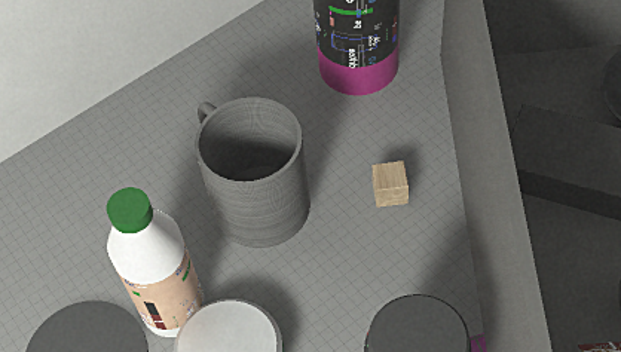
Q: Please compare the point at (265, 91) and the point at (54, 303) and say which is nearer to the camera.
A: point at (54, 303)
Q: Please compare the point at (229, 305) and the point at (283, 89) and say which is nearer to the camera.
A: point at (229, 305)
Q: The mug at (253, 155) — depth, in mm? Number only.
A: 795
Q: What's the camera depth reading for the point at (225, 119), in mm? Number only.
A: 742
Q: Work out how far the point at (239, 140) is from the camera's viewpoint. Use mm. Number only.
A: 773
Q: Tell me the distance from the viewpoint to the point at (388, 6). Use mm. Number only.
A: 772
